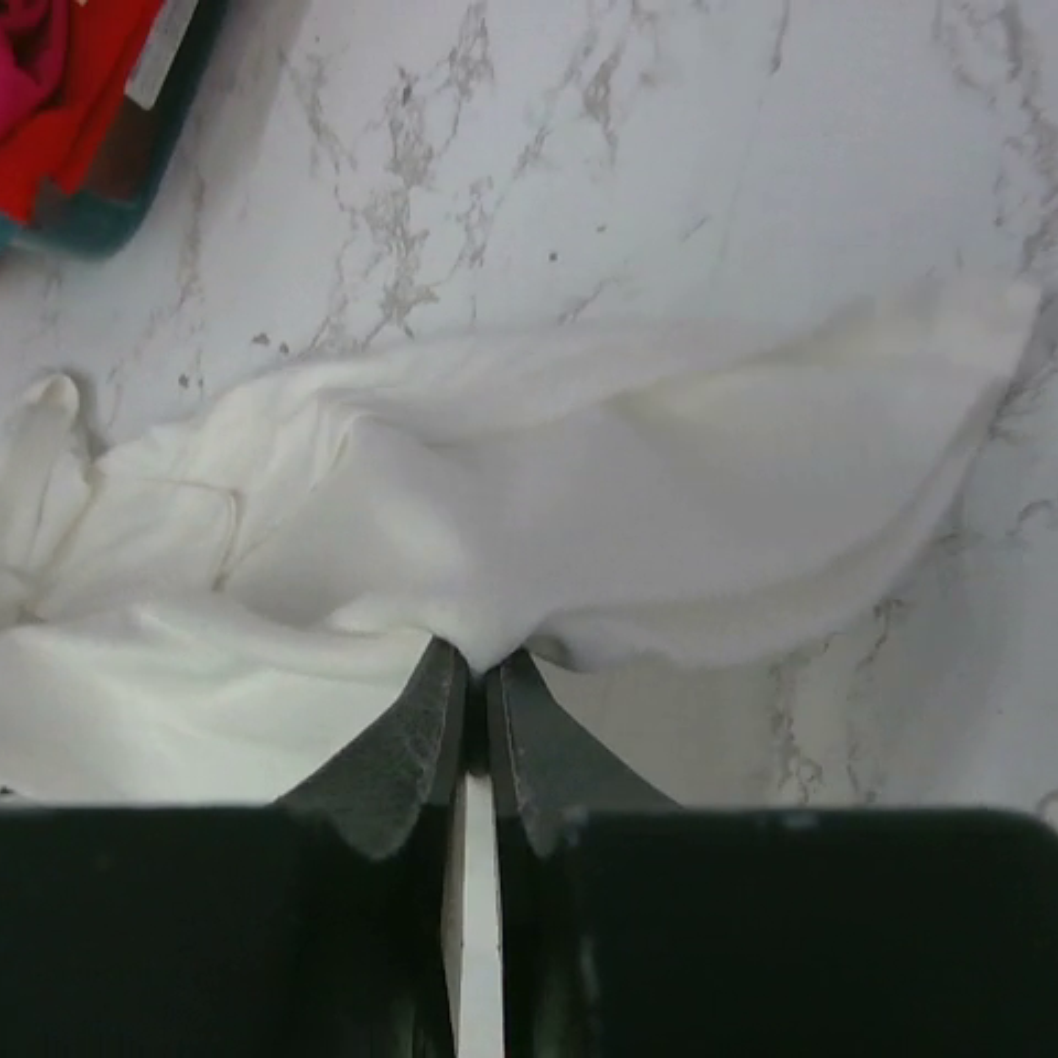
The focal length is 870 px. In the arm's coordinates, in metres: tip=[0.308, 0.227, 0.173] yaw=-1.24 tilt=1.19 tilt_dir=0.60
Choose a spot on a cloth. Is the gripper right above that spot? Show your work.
Cloth: pixel (1, 60)
Spot straight below the gripper: (756, 694)
Offset right in the image ≈ -0.279 m
Offset up in the image ≈ 0.289 m
Image right, in the arm's axes = (cos(yaw), sin(yaw)) = (cos(-1.24), sin(-1.24)) = (0.325, -0.946)
Image up, in the arm's axes = (-sin(yaw), cos(yaw)) = (0.946, 0.325)
Move = offset right × image right + offset up × image up = -0.279 × (0.325, -0.946) + 0.289 × (0.946, 0.325) = (0.183, 0.358) m
New position = tip + move = (0.308, 0.227) + (0.183, 0.358) = (0.491, 0.585) m
Length of the move = √(0.183² + 0.358²) = 0.402 m
Lined up (within 0.02 m)? 0.402 ≥ 0.02, so no
